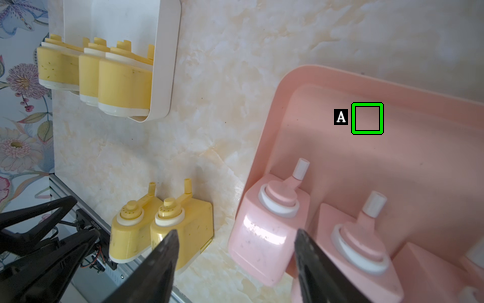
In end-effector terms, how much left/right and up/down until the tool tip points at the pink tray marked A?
Right: 122 mm; up: 38 mm
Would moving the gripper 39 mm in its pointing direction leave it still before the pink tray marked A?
Yes
